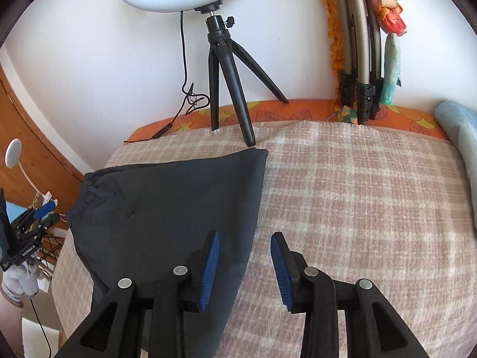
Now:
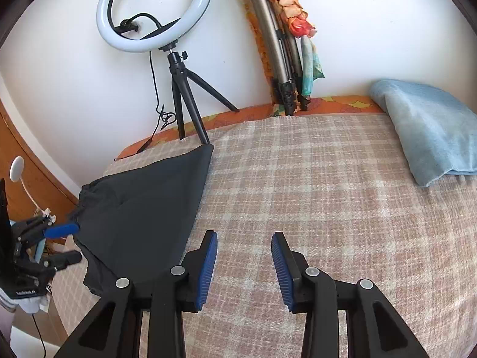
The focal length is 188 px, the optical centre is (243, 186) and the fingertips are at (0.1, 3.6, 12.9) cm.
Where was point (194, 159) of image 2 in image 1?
[243, 168]
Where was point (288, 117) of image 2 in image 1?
[361, 127]
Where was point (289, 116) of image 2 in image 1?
[362, 125]
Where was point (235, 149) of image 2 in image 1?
[295, 159]
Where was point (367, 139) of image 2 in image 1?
[441, 175]
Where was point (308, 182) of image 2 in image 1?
[391, 227]
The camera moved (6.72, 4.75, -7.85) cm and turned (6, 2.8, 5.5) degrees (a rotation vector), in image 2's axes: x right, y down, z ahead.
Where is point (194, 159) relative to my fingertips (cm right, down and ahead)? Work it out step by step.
In image 1: (243, 168)
Lens distortion: small
With the camera's turn undone = (243, 168) rotated by (-6, -2.8, -5.5) degrees = (233, 188)
Disparity in x = 233 - 194 = 39 px
Pixels from centre = 233 - 243 = -10 px
Depth = (focal length · move right - pixels from centre · move ahead) / disparity = (188 · 6.72 - (-10) · (-7.85)) / 39 = (1263.36 - 78.5) / 39 = 1184.86 / 39 = 30.4 cm
Right of the camera ≈ -8.0 cm
Down from the camera ≈ -4.5 cm
Offset = (right, down, depth) - fingertips = (-8.0, -4.5, 30.4) - (0.1, 3.6, 12.9) = (-8.1, -8.1, 17.5) cm
Between the fingers? no
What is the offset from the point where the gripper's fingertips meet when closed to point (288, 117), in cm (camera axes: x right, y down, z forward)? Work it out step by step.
In image 1: (361, 127)
Lens distortion: too large to triangulate
Depth by eye ≈ 31.2 cm
Right of the camera ≈ 8.1 cm
Down from the camera ≈ -12.2 cm
Offset = (right, down, depth) - fingertips = (8.1, -12.2, 31.2) - (0.1, 3.6, 12.9) = (8.0, -15.8, 18.3) cm
Between the fingers? no
